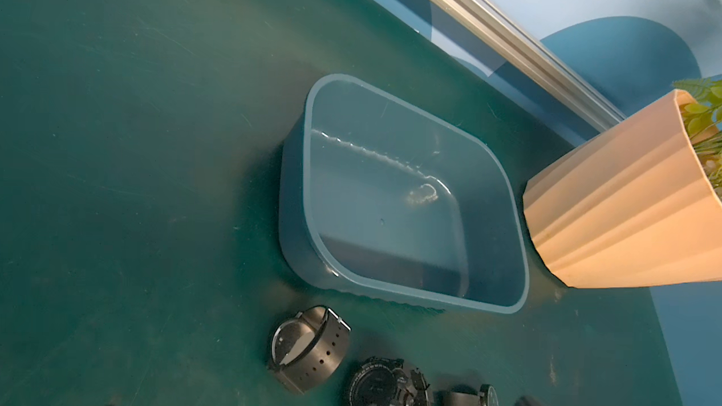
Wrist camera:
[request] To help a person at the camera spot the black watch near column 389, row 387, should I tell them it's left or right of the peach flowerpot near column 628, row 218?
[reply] left
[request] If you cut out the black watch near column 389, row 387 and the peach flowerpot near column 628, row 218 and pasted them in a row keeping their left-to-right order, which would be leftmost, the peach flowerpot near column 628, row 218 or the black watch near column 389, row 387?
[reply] the black watch
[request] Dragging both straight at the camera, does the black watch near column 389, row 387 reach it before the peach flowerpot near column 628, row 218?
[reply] yes
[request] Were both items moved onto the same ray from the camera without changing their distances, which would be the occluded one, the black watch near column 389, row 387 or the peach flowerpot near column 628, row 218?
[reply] the peach flowerpot
